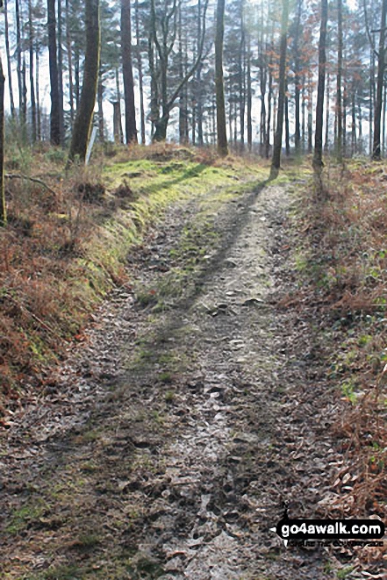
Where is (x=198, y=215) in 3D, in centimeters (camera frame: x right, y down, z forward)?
(12, -172, 1139)

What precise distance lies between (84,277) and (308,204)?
6.24 meters

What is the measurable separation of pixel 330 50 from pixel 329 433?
29.3 meters

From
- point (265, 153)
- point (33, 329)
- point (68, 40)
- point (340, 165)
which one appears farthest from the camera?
point (265, 153)

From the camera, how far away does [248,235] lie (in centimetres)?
986

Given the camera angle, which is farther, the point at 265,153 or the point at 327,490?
the point at 265,153

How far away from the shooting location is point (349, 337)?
17.4ft

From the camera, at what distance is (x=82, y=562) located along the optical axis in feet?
9.14

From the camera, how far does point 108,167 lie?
1481cm

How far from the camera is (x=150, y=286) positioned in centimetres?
754

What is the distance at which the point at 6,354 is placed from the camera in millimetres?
4750

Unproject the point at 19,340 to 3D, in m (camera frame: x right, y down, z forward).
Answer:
(-1.74, 0.51, 4.95)

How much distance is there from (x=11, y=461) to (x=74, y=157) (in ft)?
26.7

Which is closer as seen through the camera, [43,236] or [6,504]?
[6,504]

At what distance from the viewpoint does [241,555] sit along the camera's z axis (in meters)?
2.85

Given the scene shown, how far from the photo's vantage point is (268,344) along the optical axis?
18.6 feet

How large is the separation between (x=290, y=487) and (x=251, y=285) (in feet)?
14.1

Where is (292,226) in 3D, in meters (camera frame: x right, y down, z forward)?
(2.07, -1.32, 10.31)

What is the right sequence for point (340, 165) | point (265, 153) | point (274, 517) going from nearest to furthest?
point (274, 517) → point (340, 165) → point (265, 153)

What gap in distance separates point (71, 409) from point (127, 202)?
21.7 feet

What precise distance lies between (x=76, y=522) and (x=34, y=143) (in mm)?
13600

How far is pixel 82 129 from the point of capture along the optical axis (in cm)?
1091

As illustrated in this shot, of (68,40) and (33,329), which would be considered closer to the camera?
(33,329)
